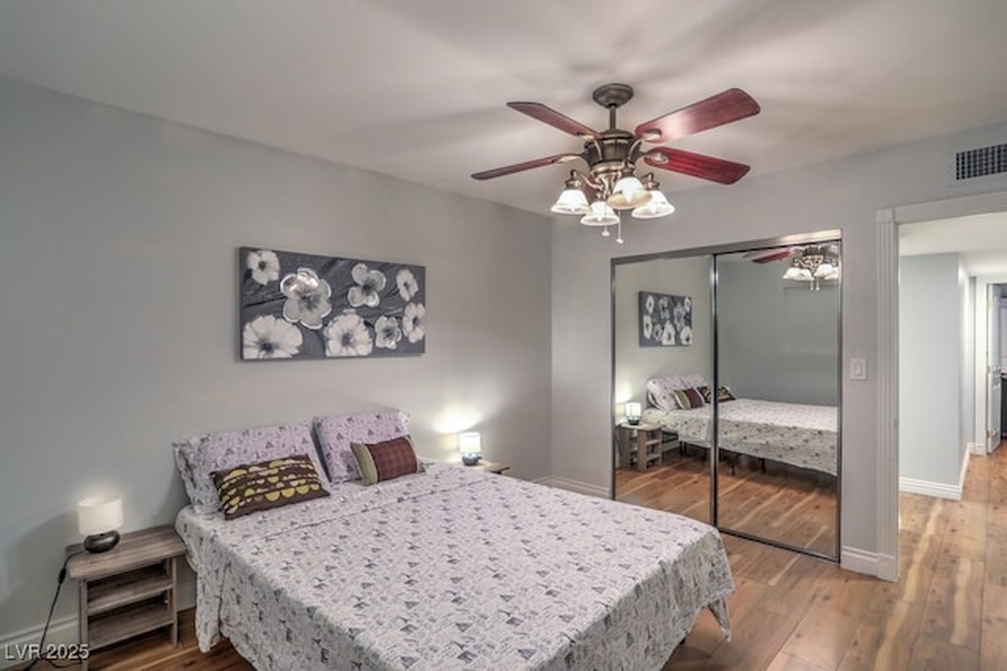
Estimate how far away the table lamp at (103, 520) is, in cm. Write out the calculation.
Opposite edges: (100, 495), (100, 553)
True size ~ 26.9 cm
Size in pixels = 553 - 495 = 58 px
Focal length ~ 520 px
Depth = focal length * true size / size in pixels = 520 * 26.9 / 58 = 241.2 cm
